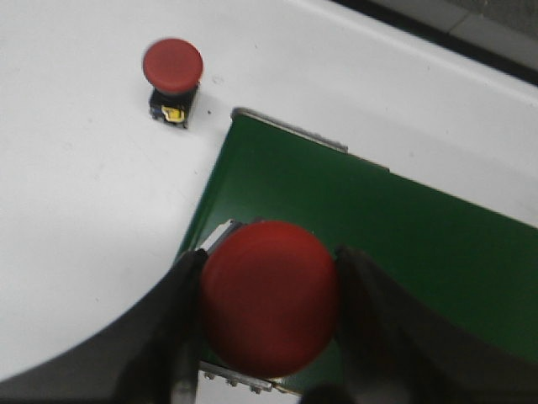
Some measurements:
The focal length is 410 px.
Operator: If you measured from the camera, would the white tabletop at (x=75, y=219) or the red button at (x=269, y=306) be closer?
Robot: The red button, by the look of it.
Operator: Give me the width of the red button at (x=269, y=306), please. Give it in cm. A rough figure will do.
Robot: 4 cm, roughly.
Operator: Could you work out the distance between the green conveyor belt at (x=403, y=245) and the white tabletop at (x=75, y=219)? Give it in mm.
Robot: That's roughly 233 mm.
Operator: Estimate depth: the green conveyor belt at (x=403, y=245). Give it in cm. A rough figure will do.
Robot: About 27 cm.
